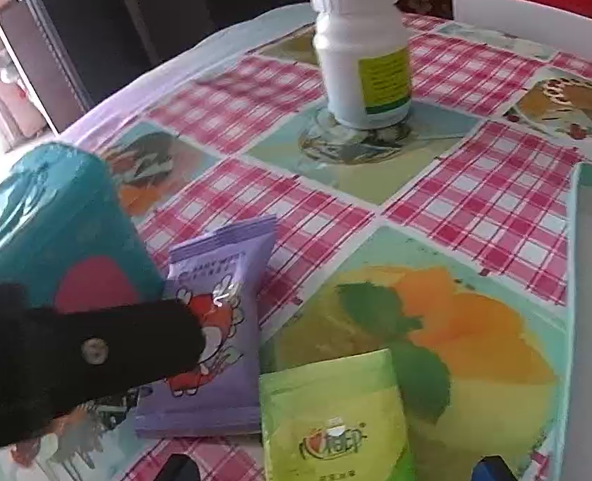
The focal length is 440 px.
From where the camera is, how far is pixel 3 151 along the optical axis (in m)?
1.88

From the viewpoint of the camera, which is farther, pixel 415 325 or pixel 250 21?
pixel 250 21

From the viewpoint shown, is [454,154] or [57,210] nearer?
[57,210]

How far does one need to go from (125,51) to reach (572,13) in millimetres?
660

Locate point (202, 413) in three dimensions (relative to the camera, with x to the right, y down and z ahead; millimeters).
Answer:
(-36, 63, 151)

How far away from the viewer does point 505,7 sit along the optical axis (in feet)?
1.32

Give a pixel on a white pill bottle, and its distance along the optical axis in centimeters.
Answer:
(363, 49), 23.9 centimeters

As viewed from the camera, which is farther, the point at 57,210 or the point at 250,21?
the point at 250,21

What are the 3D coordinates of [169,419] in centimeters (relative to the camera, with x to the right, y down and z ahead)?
(-5.1, 6.8, 15.6)

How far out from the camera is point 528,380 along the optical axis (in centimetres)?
13.8

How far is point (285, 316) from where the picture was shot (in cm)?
18.8

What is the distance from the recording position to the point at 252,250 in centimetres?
19.6

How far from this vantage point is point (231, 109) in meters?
0.34

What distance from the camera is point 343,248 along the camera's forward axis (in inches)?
8.12

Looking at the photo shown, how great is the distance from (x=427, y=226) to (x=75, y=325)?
0.17 m

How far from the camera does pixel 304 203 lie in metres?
0.24

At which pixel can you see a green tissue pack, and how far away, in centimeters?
(341, 455), 11.6 centimeters

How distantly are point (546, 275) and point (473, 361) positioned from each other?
0.06m

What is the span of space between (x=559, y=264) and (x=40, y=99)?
1001 mm
